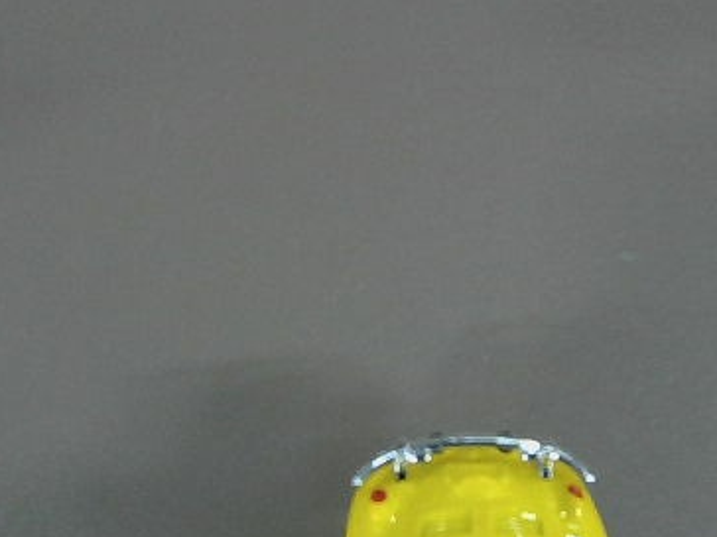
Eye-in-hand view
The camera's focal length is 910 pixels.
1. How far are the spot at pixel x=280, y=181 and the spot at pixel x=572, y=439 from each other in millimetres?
93 mm
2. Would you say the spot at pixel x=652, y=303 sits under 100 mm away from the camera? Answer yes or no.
no
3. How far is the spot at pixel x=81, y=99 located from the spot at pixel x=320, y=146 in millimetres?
58 mm
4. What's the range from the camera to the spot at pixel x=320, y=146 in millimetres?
220 mm
